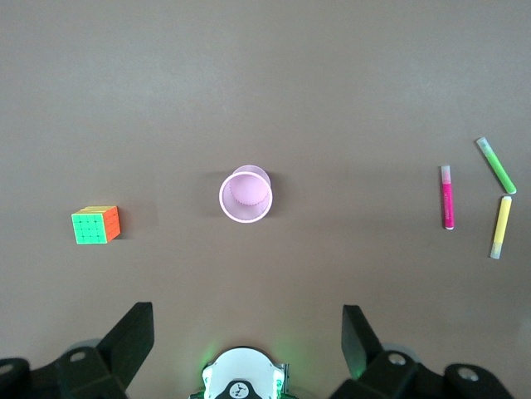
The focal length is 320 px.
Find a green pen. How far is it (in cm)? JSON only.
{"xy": [484, 145], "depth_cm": 60.8}
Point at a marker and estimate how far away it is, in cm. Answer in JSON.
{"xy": [506, 201], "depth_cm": 62.8}
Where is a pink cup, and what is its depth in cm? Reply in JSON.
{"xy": [246, 194], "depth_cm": 63.4}
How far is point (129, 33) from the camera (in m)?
0.579
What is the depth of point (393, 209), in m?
0.647
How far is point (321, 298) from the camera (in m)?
0.695
